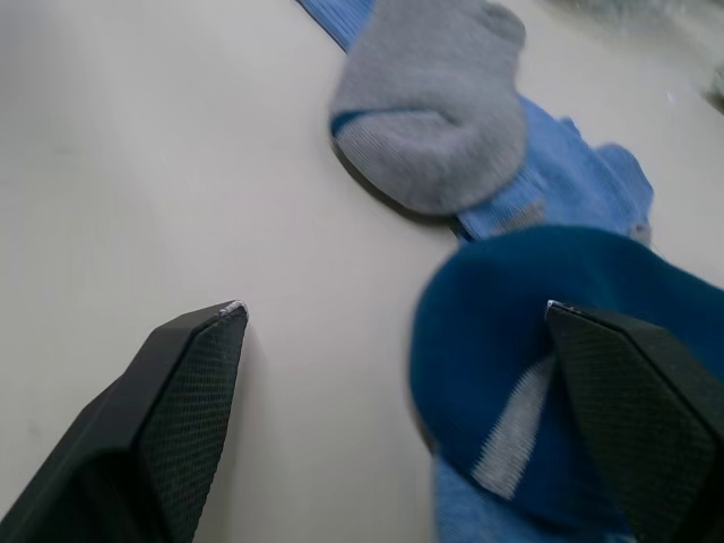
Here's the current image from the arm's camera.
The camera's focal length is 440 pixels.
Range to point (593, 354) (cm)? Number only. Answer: 8.4
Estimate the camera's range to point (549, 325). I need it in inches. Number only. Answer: 4.1
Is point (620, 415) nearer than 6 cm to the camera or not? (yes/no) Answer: no
